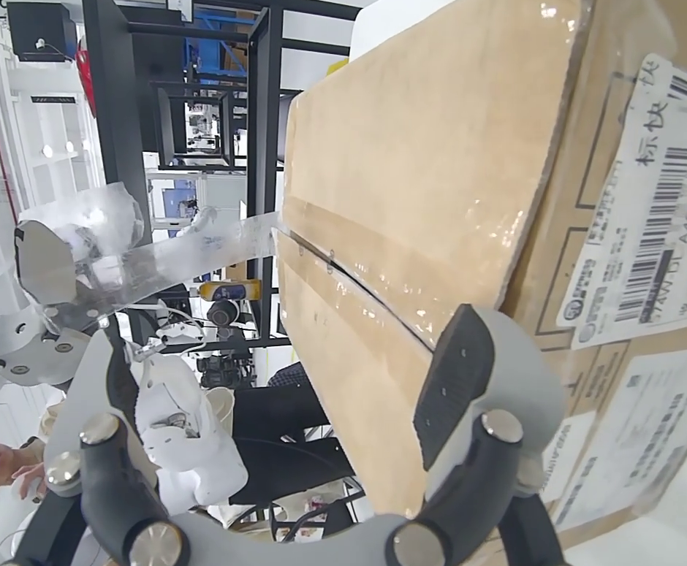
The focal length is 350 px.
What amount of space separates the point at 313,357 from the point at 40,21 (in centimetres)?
433.9

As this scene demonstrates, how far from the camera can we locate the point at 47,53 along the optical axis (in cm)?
287.0

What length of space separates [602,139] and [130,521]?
13.8 centimetres

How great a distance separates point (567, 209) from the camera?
0.10 metres

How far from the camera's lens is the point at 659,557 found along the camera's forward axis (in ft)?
0.68

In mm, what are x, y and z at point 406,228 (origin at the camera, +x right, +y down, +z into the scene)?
(25, -21, 150)

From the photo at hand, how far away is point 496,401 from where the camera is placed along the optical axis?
3.06 inches

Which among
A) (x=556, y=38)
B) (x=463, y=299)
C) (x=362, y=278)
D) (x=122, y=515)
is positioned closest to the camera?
(x=122, y=515)

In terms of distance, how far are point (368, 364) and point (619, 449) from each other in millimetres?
118

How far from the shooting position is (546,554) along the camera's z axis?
0.07 m

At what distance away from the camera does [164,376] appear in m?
0.35

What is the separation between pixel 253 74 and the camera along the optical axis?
95.4cm

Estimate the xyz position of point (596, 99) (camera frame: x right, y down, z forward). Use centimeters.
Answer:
(6.3, -4.5, 9.2)

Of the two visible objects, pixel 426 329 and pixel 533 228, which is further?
pixel 426 329

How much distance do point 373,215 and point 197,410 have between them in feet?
1.13

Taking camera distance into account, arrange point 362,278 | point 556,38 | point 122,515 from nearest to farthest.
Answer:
point 122,515 → point 556,38 → point 362,278

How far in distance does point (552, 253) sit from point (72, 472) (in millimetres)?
131

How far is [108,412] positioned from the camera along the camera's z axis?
0.243ft

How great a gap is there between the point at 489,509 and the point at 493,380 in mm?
25

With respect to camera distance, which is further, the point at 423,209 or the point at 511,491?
the point at 423,209

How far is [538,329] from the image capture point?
114 mm

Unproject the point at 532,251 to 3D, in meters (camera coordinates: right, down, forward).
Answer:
(0.053, -0.008, 0.105)

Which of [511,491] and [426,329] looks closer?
[511,491]
